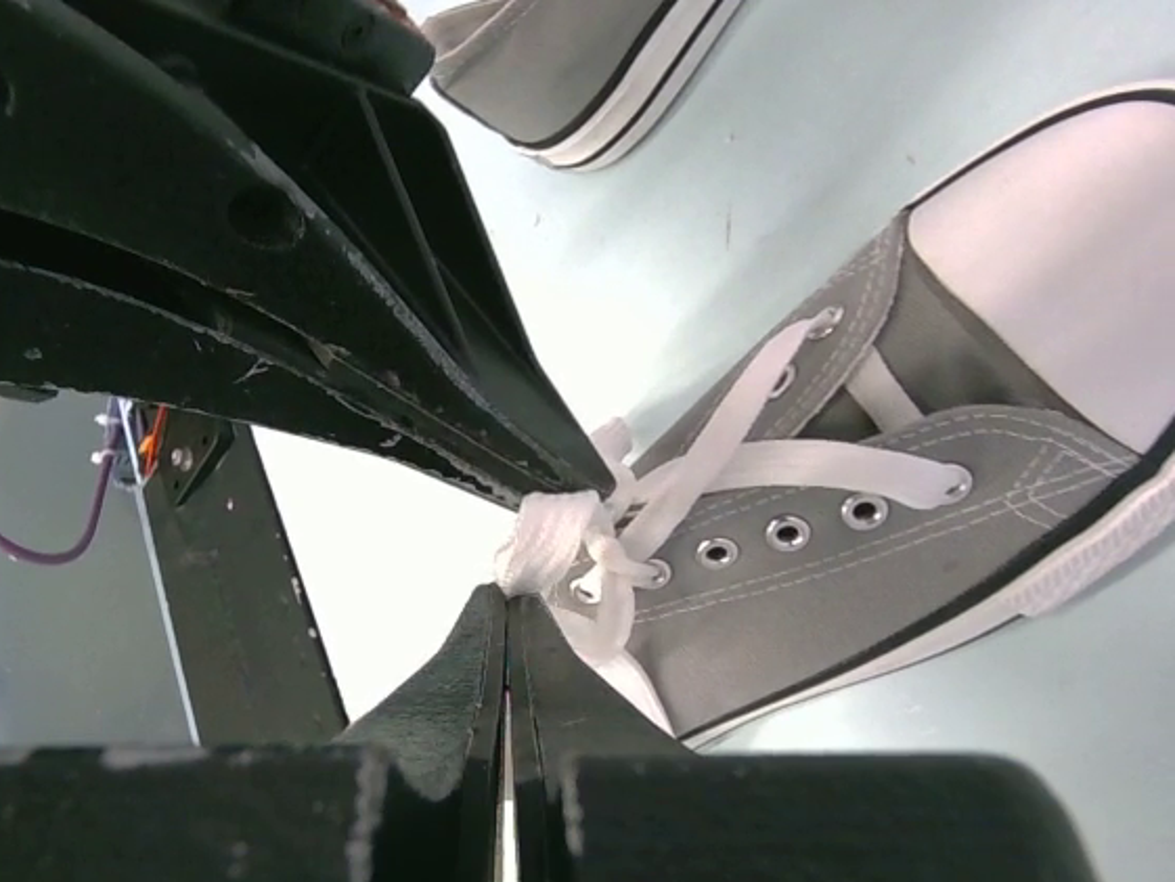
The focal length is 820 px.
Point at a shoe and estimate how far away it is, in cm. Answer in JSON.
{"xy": [935, 455], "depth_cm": 16.7}
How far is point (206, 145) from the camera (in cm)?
9.0
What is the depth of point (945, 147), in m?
0.216
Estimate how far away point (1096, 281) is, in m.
0.154
